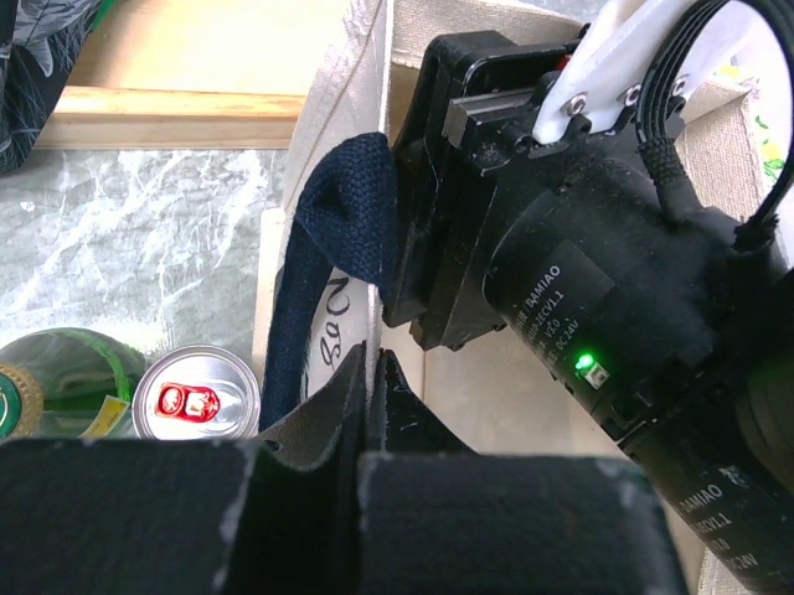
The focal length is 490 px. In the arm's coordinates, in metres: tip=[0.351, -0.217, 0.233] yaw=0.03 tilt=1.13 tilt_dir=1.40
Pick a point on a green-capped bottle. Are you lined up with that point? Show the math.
Green-capped bottle: pixel (70, 381)
Where the gripper would land if lowered straight down: (266, 382)
Error right in the image ≈ -0.096 m
Error up in the image ≈ -0.007 m
Image right, in the arm's axes = (cos(yaw), sin(yaw)) = (cos(0.03), sin(0.03)) = (1.000, 0.030)
Image up, in the arm's axes = (-sin(yaw), cos(yaw)) = (-0.030, 1.000)
Move = error right × image right + error up × image up = -0.096 × (1.000, 0.030) + (-0.007) × (-0.030, 1.000) = (-0.096, -0.010) m
Goal = tip + move = (0.351, -0.217) + (-0.096, -0.010) = (0.255, -0.227) m
Distance to move = √((-0.096)² + (-0.010)²) = 0.097 m
Lined up (within 0.02 m)? 0.097 ≥ 0.02, so no
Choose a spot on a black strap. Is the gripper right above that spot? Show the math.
Black strap: pixel (345, 213)
Where the gripper would land if lowered straight down: (266, 382)
Error right in the image ≈ -0.022 m, ignoring height (the point only appears right of the landing spot because of the viewpoint)
Error up in the image ≈ 0.031 m
Image right, in the arm's axes = (cos(yaw), sin(yaw)) = (cos(0.03), sin(0.03)) = (1.000, 0.030)
Image up, in the arm's axes = (-sin(yaw), cos(yaw)) = (-0.030, 1.000)
Move = error right × image right + error up × image up = -0.022 × (1.000, 0.030) + 0.031 × (-0.030, 1.000) = (-0.023, 0.030) m
Goal = tip + move = (0.351, -0.217) + (-0.023, 0.030) = (0.328, -0.187) m
Distance to move = √((-0.023)² + 0.030²) = 0.038 m
Lined up (within 0.02 m)? 0.038 ≥ 0.02, so no
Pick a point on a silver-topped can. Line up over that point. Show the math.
Silver-topped can: pixel (200, 391)
Where the gripper would land if lowered straight down: (266, 382)
Error right in the image ≈ -0.047 m
Error up in the image ≈ -0.010 m
Image right, in the arm's axes = (cos(yaw), sin(yaw)) = (cos(0.03), sin(0.03)) = (1.000, 0.030)
Image up, in the arm's axes = (-sin(yaw), cos(yaw)) = (-0.030, 1.000)
Move = error right × image right + error up × image up = -0.047 × (1.000, 0.030) + (-0.010) × (-0.030, 1.000) = (-0.047, -0.011) m
Goal = tip + move = (0.351, -0.217) + (-0.047, -0.011) = (0.304, -0.228) m
Distance to move = √((-0.047)² + (-0.011)²) = 0.048 m
Lined up before moving (within 0.02 m)? 0.048 ≥ 0.02, so no
